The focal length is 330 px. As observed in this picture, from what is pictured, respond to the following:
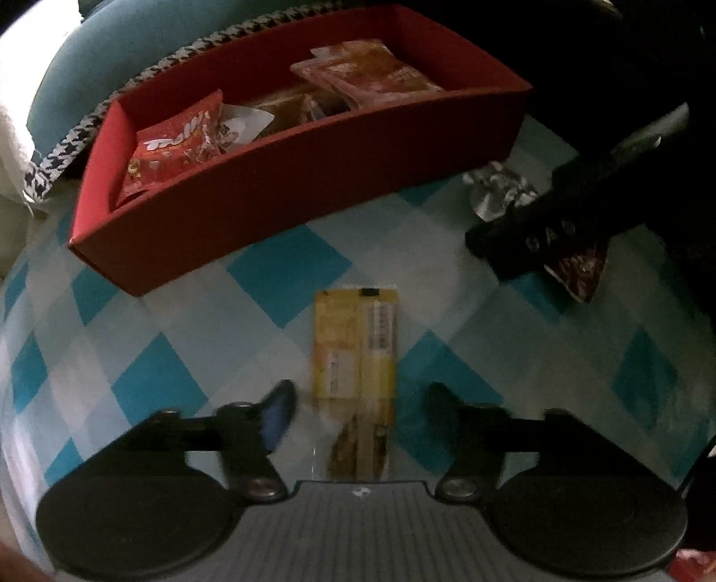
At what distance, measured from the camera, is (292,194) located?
0.563ft

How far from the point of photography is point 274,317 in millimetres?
179

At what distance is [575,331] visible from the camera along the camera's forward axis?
0.172m

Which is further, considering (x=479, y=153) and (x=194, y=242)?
(x=479, y=153)

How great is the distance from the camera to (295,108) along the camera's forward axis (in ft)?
0.699

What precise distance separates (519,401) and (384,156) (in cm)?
15.3

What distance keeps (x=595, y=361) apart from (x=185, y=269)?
0.850 feet

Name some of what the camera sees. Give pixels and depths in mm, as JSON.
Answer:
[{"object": "blue-and-white checked cloth", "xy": [148, 385], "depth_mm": 166}, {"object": "tray", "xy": [278, 179], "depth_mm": 157}, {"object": "yellow snack bar", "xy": [356, 354], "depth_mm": 163}]

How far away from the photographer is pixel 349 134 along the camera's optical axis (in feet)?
0.488

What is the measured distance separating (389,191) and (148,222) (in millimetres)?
143

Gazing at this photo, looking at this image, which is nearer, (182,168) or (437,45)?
(182,168)

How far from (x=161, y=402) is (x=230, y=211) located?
0.116 m

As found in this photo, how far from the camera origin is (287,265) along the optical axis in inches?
7.46

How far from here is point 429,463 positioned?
152mm

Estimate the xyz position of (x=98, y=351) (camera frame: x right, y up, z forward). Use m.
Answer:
(-0.179, -0.029, 0.173)

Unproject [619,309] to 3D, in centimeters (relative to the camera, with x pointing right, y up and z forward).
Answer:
(17.3, 0.0, 17.6)

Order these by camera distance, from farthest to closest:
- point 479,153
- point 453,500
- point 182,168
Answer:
point 479,153
point 182,168
point 453,500

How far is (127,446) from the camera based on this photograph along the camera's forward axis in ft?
0.221
